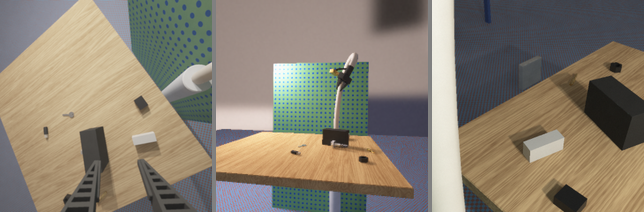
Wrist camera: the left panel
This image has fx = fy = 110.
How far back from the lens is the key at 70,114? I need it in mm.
roughly 486 mm
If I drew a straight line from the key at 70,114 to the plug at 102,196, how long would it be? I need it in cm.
roughly 34.1 cm
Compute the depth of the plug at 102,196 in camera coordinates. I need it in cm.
roughly 42.0 cm
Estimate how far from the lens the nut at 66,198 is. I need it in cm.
roughly 45.3 cm
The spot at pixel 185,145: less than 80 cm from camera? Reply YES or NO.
YES
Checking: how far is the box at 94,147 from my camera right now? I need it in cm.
roughly 36.0 cm
